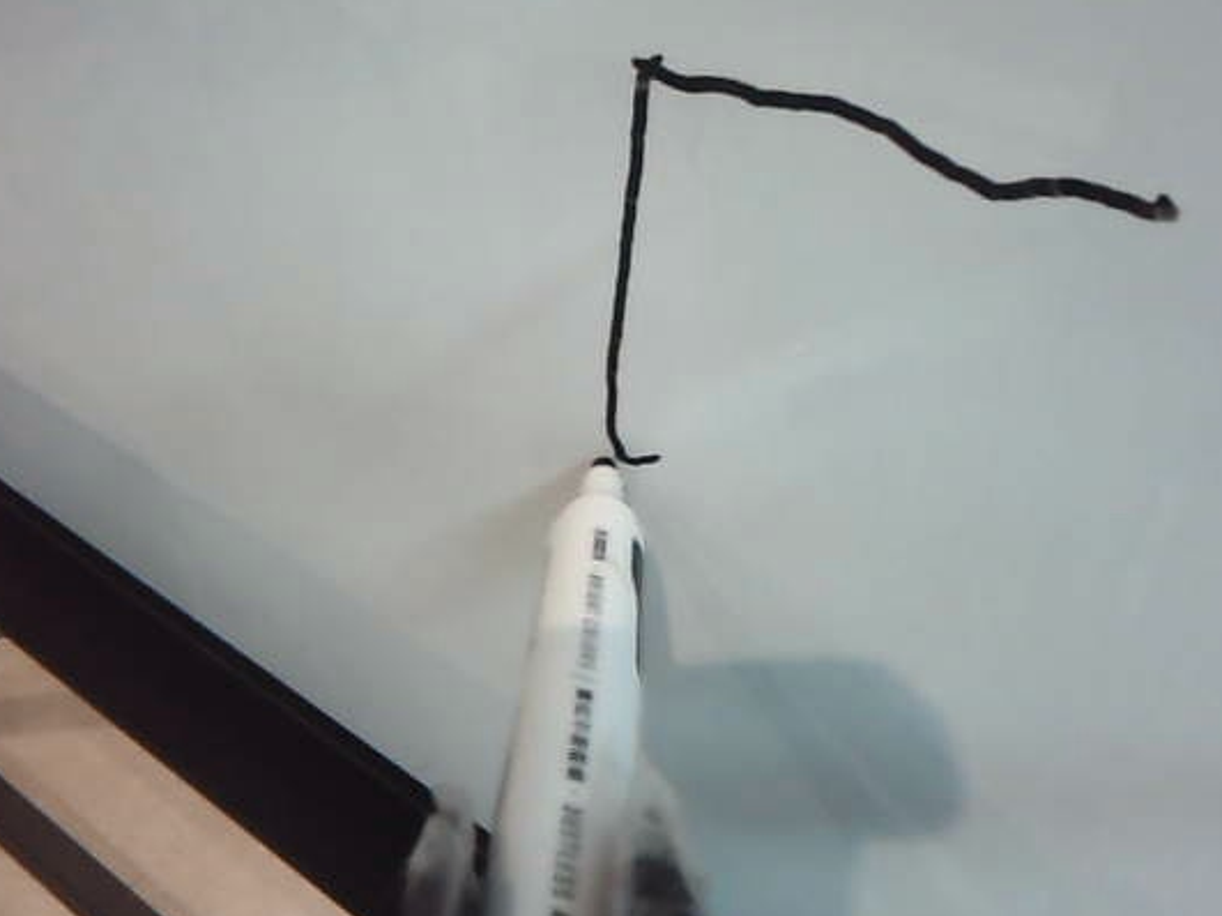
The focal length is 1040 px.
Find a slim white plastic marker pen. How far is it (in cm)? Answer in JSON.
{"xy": [576, 739], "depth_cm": 10.7}
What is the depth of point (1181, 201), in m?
0.113
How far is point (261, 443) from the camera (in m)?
0.259
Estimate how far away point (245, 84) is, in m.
0.198
